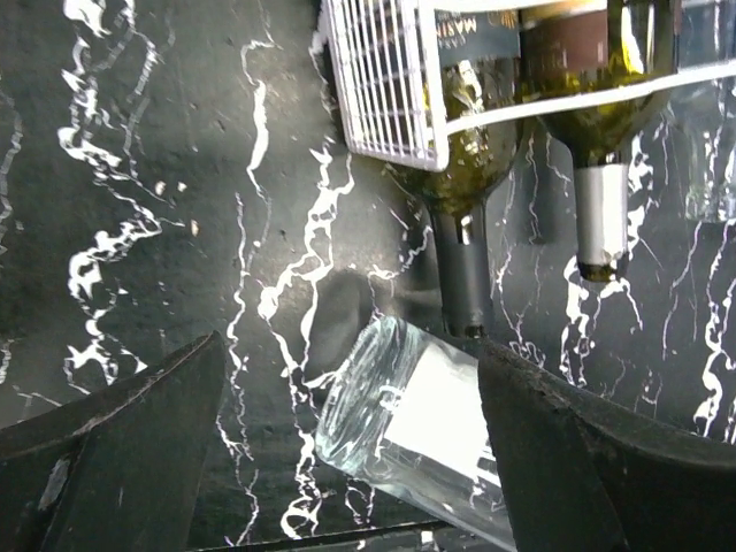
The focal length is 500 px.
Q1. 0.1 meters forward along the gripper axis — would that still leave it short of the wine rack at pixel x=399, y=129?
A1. no

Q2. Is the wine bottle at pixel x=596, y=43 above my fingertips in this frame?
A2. yes

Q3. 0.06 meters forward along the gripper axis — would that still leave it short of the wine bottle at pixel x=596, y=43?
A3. yes

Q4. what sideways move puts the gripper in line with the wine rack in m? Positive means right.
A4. 0.019

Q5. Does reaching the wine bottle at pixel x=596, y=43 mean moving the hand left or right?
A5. right

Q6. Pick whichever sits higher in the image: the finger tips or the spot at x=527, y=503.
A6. the finger tips

